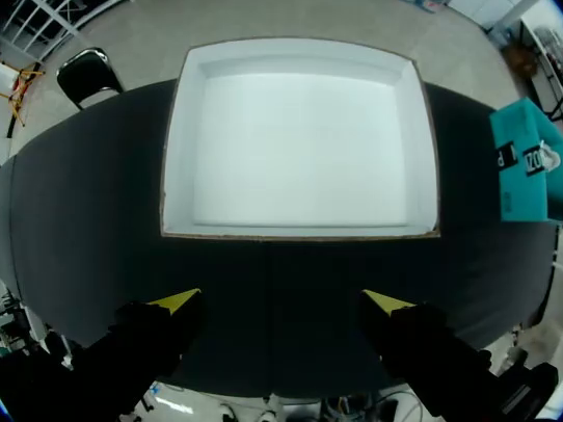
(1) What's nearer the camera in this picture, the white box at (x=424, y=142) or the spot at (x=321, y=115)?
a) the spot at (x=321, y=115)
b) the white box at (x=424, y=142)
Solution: b
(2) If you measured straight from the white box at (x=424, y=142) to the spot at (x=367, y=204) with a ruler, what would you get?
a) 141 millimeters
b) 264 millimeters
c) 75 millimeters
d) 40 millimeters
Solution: a
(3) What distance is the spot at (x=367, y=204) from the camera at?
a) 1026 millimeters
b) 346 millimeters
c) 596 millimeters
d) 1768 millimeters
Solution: b
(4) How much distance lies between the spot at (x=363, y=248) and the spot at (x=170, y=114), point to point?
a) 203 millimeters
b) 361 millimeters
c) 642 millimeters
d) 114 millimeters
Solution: b
